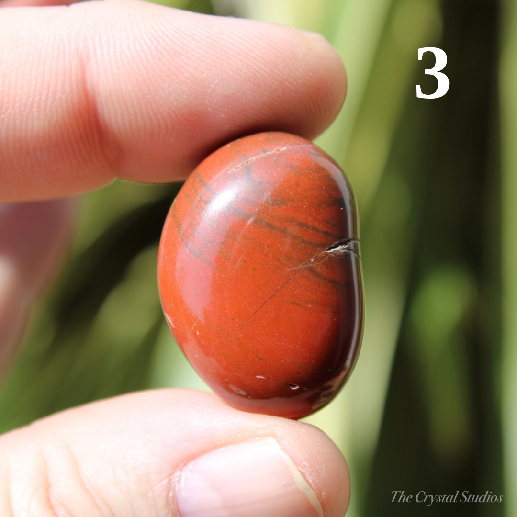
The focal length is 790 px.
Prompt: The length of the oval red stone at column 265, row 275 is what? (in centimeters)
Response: around 2.9 centimeters

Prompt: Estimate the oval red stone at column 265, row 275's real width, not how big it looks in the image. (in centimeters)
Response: around 2.1 centimeters

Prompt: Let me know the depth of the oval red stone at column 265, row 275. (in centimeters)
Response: around 8.0 centimeters

